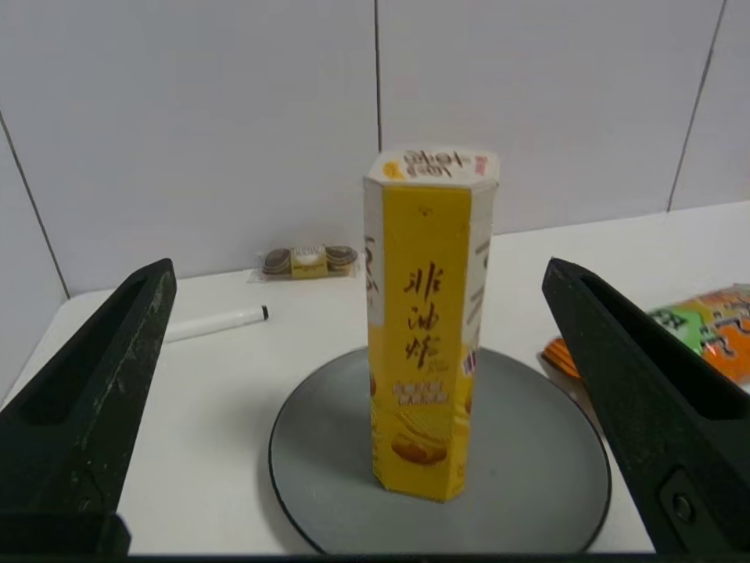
Camera-wise, the plate at x=546, y=470 or the box at x=427, y=330, which is closer?

the box

Ignore everything else; how wide is the box at x=427, y=330?

5.7 cm

